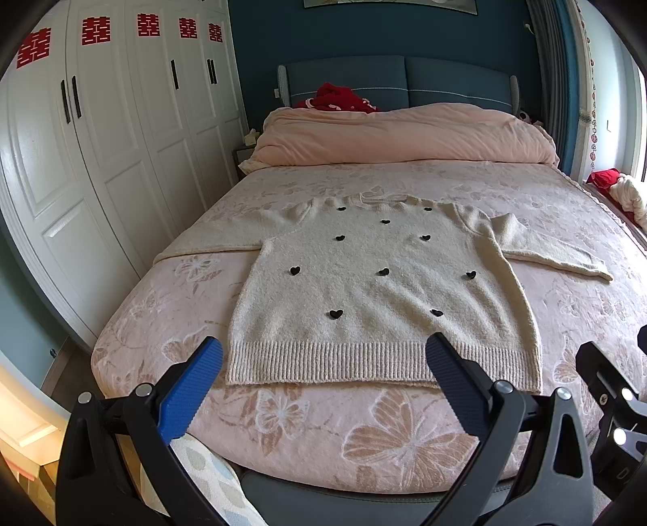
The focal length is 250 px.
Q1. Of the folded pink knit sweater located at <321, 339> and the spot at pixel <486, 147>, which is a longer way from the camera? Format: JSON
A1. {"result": null}

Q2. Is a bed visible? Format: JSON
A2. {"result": true}

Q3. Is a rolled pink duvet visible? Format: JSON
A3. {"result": true}

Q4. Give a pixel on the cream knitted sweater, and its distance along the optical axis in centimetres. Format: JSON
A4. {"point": [376, 291], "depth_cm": 38.7}

